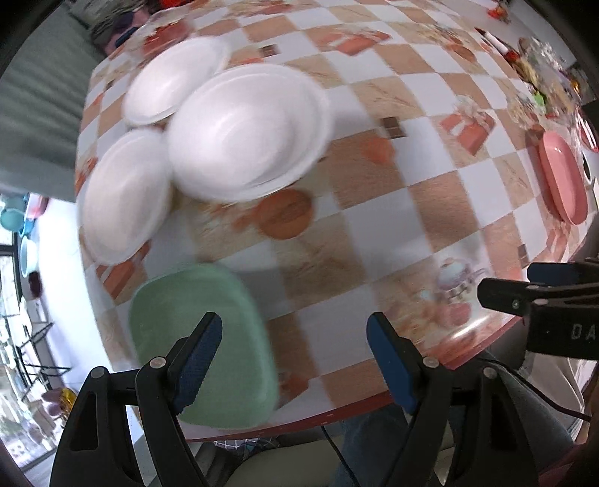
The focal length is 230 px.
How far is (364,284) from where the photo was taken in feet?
0.657

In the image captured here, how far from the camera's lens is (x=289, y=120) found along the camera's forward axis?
203 millimetres

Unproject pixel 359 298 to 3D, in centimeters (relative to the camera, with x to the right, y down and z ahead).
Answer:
(6.0, 3.9, 20.0)

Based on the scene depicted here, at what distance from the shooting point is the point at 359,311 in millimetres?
200

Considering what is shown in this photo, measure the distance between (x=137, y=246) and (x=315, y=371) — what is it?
0.219 metres

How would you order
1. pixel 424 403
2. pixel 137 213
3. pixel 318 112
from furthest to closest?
pixel 137 213 > pixel 318 112 > pixel 424 403

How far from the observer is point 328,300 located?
0.666ft

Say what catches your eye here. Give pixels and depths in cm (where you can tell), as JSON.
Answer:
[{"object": "green square plate", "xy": [240, 350], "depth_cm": 19.5}, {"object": "pink plate", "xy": [563, 175]}]

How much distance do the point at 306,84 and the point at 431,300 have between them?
0.244 m

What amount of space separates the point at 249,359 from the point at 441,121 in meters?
0.329

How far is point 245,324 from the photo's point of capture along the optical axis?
194 millimetres

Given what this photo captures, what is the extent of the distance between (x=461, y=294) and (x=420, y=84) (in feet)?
0.839

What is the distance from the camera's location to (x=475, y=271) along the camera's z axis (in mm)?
188

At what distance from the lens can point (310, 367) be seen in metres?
0.203

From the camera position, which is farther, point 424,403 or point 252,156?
point 252,156

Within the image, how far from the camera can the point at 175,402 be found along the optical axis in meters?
0.057

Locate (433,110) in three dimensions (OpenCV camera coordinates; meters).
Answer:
(0.165, -0.171, 0.195)

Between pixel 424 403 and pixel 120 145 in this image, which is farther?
pixel 120 145
